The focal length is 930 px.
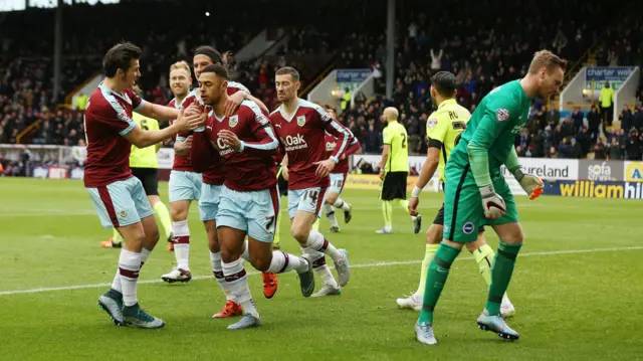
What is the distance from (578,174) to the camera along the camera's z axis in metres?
31.8

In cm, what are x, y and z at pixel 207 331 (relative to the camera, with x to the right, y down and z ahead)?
(-90, 118, 735)

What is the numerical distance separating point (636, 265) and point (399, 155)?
678cm

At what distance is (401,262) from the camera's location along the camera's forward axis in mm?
12359

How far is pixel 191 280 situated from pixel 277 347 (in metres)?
3.99

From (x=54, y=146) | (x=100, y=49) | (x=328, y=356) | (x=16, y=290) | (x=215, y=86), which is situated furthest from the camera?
(x=100, y=49)

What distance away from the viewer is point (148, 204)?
8.23 metres

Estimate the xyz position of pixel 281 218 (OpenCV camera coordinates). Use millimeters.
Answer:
(-848, 815, 19969)

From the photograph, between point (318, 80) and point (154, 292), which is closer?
point (154, 292)

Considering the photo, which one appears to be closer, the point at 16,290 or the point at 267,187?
the point at 267,187

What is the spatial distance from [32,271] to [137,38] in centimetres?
4792

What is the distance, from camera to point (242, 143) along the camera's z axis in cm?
752

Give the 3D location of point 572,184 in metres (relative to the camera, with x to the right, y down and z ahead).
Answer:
(8.36, 0.13, 31.19)

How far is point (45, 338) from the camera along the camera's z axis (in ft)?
23.0

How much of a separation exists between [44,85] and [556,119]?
32967 millimetres

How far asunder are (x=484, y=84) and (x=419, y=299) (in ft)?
98.4

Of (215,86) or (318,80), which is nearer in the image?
(215,86)

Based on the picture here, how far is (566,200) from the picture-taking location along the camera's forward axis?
93.3 feet

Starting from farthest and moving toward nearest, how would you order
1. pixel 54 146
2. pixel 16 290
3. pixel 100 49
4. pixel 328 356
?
pixel 100 49 → pixel 54 146 → pixel 16 290 → pixel 328 356

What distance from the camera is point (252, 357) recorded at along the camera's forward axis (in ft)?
20.7

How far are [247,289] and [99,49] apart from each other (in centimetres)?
5310

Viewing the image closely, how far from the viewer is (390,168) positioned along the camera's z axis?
18.0 metres

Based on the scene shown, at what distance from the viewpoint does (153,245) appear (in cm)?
834
